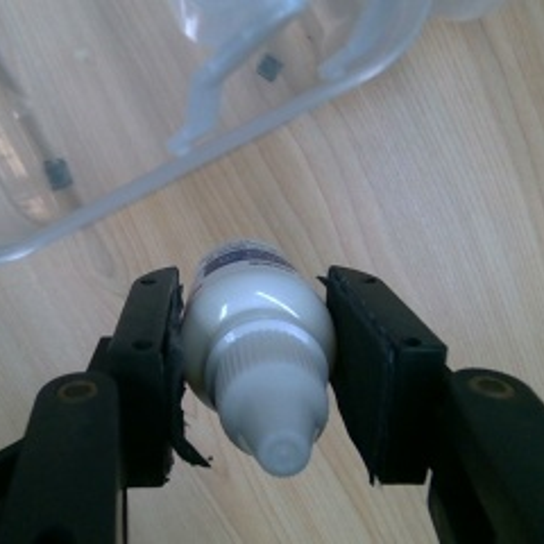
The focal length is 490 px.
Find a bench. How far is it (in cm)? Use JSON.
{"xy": [468, 180], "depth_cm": 26.0}
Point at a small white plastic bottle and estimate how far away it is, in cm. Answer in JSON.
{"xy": [255, 341], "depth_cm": 7.7}
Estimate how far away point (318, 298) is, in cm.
9.1
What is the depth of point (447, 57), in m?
0.251
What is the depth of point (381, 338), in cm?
7.5
